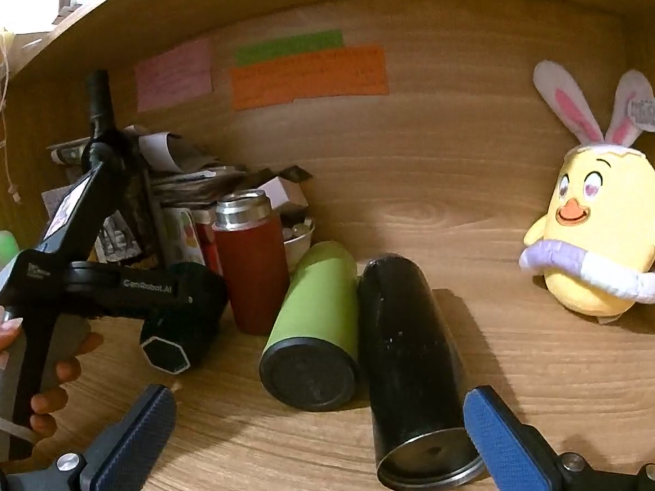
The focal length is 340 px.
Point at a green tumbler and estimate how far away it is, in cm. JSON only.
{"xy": [308, 369], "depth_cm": 21.1}
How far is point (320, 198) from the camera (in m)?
0.440
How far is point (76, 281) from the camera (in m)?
0.161
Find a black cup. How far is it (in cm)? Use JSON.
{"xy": [425, 452], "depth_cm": 15.5}
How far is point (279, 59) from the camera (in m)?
0.356
